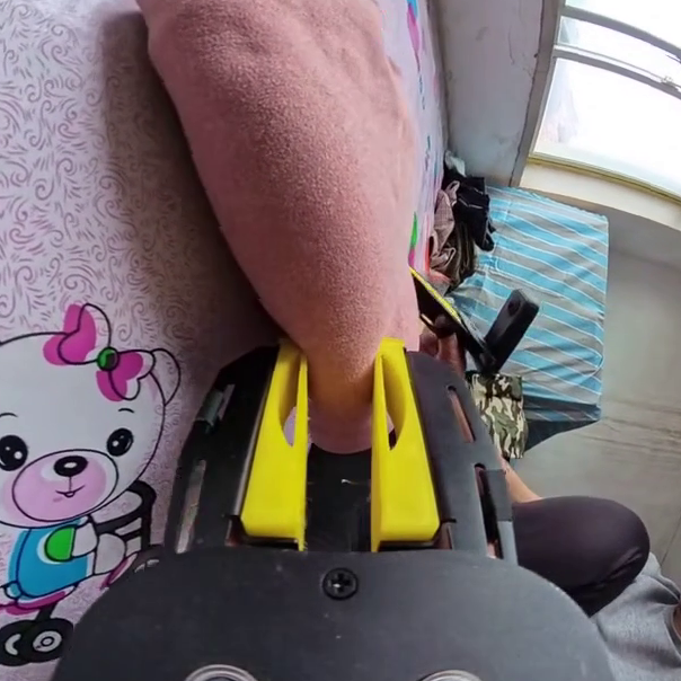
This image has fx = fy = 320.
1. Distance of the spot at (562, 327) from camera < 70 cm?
no
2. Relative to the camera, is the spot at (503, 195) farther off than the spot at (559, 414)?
yes
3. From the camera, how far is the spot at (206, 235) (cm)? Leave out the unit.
18
